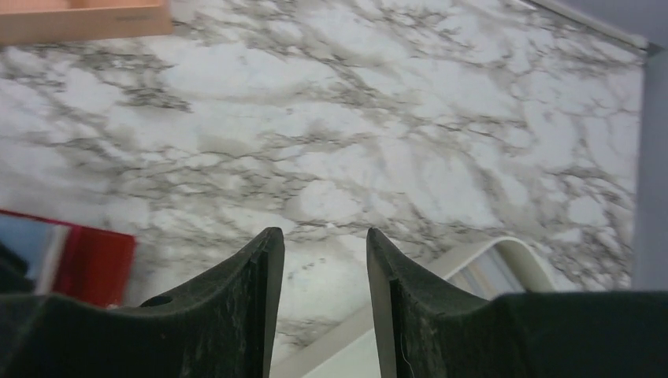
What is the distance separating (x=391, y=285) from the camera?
0.087 metres

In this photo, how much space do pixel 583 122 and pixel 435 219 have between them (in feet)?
0.864

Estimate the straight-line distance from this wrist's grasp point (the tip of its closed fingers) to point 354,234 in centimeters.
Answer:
21.5

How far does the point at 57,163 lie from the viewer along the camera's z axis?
322 millimetres

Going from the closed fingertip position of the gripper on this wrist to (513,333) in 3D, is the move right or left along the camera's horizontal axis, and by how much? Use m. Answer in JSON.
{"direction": "right", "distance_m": 0.023}

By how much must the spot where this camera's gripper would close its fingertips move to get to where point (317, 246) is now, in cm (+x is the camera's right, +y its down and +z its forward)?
(-1.4, 3.8, 20.2)

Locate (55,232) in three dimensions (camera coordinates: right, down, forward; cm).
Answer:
(-25.2, 3.7, 30.4)

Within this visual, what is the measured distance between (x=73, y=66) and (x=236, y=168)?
0.641 ft

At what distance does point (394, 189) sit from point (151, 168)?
25.2cm

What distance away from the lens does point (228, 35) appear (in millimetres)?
385

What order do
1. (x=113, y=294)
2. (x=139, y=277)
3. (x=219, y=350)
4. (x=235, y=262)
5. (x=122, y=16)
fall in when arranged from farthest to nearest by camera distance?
(x=122, y=16), (x=139, y=277), (x=113, y=294), (x=235, y=262), (x=219, y=350)

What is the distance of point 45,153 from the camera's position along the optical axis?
1.055 ft

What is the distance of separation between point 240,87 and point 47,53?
0.192m

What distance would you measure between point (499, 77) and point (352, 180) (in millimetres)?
249

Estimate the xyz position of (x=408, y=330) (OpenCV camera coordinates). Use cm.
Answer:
(1.4, 2.8, 6.8)

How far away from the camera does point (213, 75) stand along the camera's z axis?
371 mm

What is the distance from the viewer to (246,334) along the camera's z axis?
9.4 centimetres

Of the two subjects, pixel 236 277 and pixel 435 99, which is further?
pixel 435 99

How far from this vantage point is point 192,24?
0.379m

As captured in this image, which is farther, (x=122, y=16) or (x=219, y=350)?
(x=122, y=16)

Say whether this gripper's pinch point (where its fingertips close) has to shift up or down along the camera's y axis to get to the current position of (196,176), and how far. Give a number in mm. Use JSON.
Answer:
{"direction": "up", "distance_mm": 34}

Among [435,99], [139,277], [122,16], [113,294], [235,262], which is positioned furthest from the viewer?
[435,99]

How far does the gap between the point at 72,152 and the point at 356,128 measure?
0.287 metres

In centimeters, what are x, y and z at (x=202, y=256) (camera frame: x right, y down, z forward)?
(-12.8, 6.3, 32.8)

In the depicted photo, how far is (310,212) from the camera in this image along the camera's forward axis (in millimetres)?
358

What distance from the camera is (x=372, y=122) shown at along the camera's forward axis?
394mm
